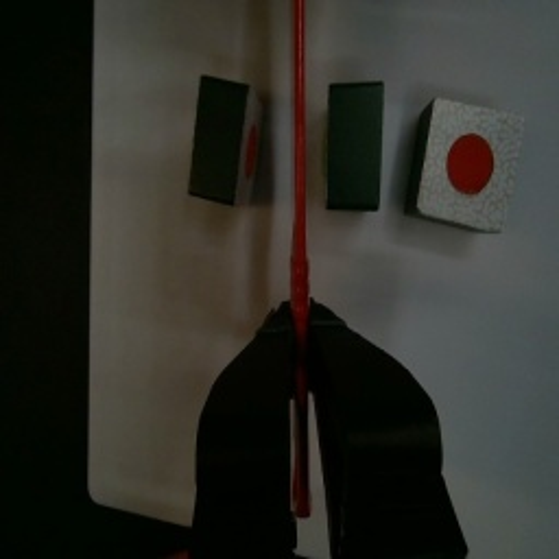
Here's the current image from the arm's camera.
Question: What's farther from the viewpoint: the spot at pixel (x=370, y=236) or the spot at pixel (x=204, y=459)?
Answer: The spot at pixel (x=370, y=236)

Question: Looking at this photo, what's the depth of the spot at pixel (x=315, y=143)?
Answer: Roughly 173 millimeters

Question: Check whether the spot at pixel (x=457, y=472) lies at a greater depth than the spot at pixel (x=215, y=387). Yes or no?
Answer: Yes

